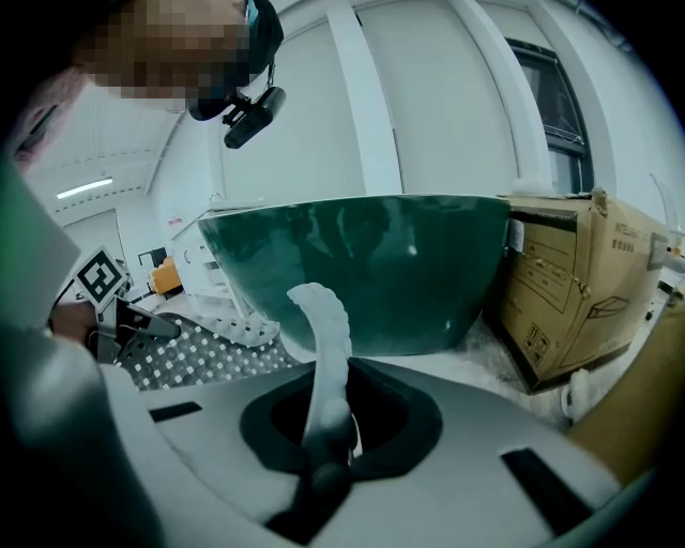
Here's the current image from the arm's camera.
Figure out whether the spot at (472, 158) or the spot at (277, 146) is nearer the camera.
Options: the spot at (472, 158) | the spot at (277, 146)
the spot at (472, 158)

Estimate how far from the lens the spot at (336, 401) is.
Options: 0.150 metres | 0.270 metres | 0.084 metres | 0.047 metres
0.084 metres

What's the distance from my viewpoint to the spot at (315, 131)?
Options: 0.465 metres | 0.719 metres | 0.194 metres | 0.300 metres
0.719 metres

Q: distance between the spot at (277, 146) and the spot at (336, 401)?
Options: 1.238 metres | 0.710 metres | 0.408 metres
1.238 metres

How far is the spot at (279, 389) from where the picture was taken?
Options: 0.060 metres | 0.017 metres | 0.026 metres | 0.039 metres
0.060 metres

